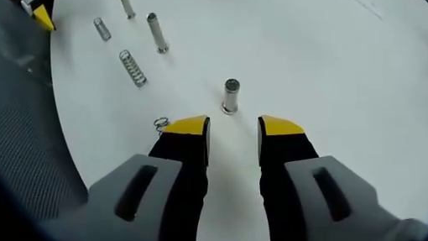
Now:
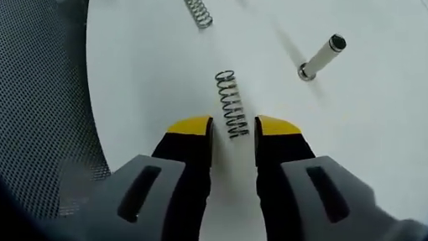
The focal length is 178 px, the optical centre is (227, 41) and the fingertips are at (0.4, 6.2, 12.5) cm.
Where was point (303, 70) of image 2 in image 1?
[224, 106]
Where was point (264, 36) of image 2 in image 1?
[189, 84]
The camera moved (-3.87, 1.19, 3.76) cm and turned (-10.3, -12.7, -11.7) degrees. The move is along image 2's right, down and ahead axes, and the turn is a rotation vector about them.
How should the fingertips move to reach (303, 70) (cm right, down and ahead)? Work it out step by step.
Same point in image 1: (224, 106)
Lens distortion: too large to triangulate
Depth ≈ 13.9 cm
Right of the camera ≈ 6.3 cm
Down from the camera ≈ 2.4 cm
From the fingertips = (right, down, depth) − fingertips = (6.3, 2.4, 13.9) − (0.4, 6.2, 12.5) = (5.9, -3.8, 1.4) cm
Between the fingers? no
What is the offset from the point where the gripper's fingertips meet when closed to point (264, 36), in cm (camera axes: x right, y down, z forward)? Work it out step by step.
Same point in image 1: (189, 84)
Lens distortion: too large to triangulate
Depth ≈ 16.1 cm
Right of the camera = (x − centre x) × depth ÷ focal length = (264 − 227) × 16.1 ÷ 178 = 3.3 cm
Down from the camera = (y − centre y) × depth ÷ focal length = (36 − 41) × 16.1 ÷ 178 = -0.5 cm
From the fingertips = (right, down, depth) − fingertips = (3.3, -0.5, 16.1) − (0.4, 6.2, 12.5) = (2.9, -6.7, 3.6) cm
Between the fingers? no
